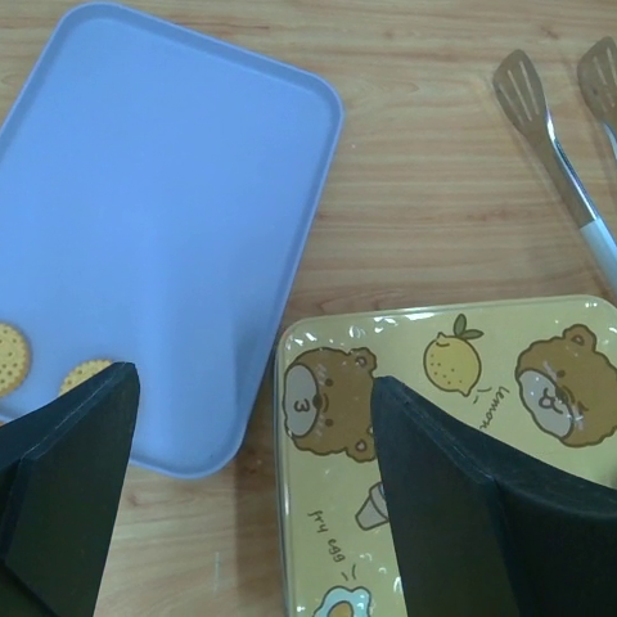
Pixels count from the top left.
Q1. How big is the sideways gap from the hand to the lavender tray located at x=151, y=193, and which way? [m] No need to be exact.
A1. With respect to the gripper tips, the lateral displacement of the lavender tray is 0.08 m to the left.

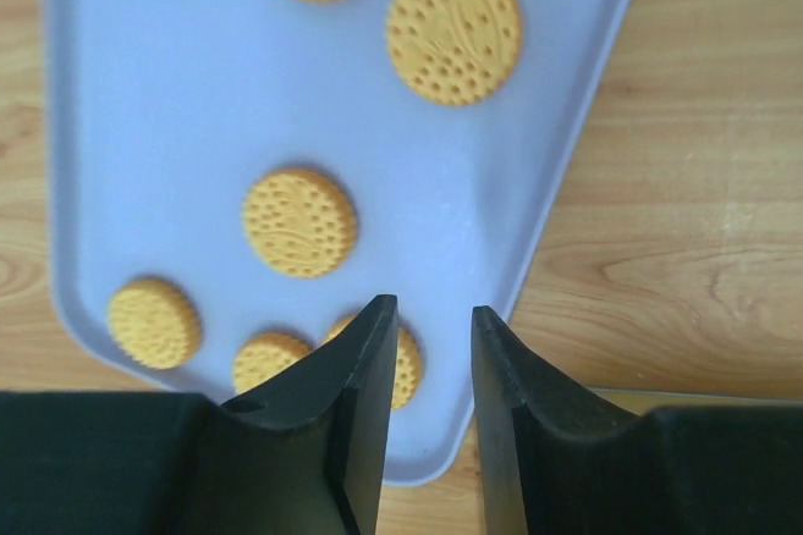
Q2. How big is the sideways gap from the hand to the lilac tray located at x=152, y=95, and which way? [m] No need to be exact.
A2. With respect to the gripper tips, the lateral displacement of the lilac tray located at x=152, y=95 is 0.12 m to the left.

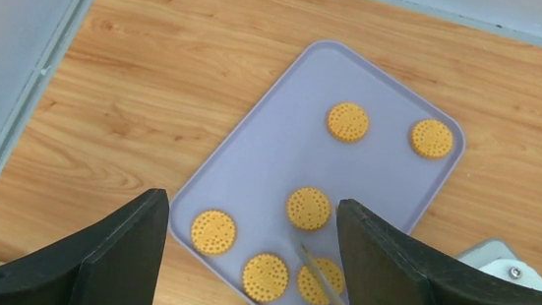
Q3. How big is the sideways gap from the hand to the lavender tray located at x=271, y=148, and which way? [m] No need to be exact.
A3. With respect to the gripper tips, the lateral displacement of the lavender tray is 0.02 m to the right.

